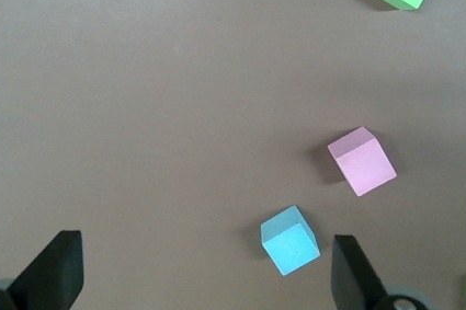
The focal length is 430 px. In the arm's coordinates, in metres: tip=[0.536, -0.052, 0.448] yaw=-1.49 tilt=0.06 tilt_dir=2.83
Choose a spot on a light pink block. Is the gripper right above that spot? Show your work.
Light pink block: at (361, 159)
Going straight down, the gripper lands at: (234, 95)
Offset right in the picture ≈ 0.169 m
Offset up in the picture ≈ -0.081 m
Picture right, in the arm's axes = (cos(yaw), sin(yaw)) = (cos(-1.49), sin(-1.49)) = (0.081, -0.997)
Picture up, in the arm's axes = (-sin(yaw), cos(yaw)) = (0.997, 0.081)
Move = offset right × picture right + offset up × picture up = 0.169 × (0.081, -0.997) + (-0.081) × (0.997, 0.081) = (-0.067, -0.175) m
New position = tip + move = (0.536, -0.052) + (-0.067, -0.175) = (0.469, -0.227) m
Distance to move = √((-0.067)² + (-0.175)²) = 0.187 m
Lined up (within 0.02 m)? 0.187 ≥ 0.02, so no
